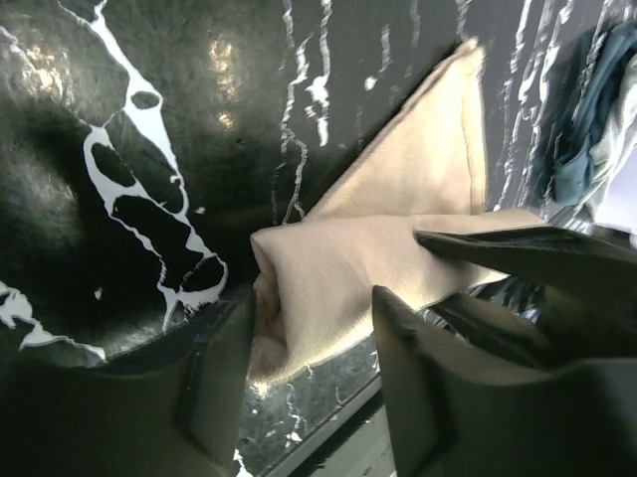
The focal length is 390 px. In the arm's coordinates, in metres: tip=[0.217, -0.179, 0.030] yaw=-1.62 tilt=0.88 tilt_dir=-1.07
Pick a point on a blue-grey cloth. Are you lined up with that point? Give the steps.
Blue-grey cloth: pixel (573, 164)
Where the gripper would land if lowered straight down: (315, 292)
Error right in the picture ≈ 0.390 m
Error up in the picture ≈ -0.018 m (measured in the arm's xy plane; from this camera angle, the point appears above the landing spot)
Picture right, in the arm's axes = (cos(yaw), sin(yaw)) = (cos(-1.62), sin(-1.62)) = (-0.049, -0.999)
Picture up, in the arm's axes = (-sin(yaw), cos(yaw)) = (0.999, -0.049)
Move = error right × picture right + error up × picture up = 0.390 × (-0.049, -0.999) + (-0.018) × (0.999, -0.049) = (-0.037, -0.389) m
Goal = tip + move = (0.217, -0.179) + (-0.037, -0.389) = (0.180, -0.568) m
Distance to move = √((-0.037)² + (-0.389)²) = 0.391 m
Lined up (within 0.02 m)? 0.391 ≥ 0.02, so no
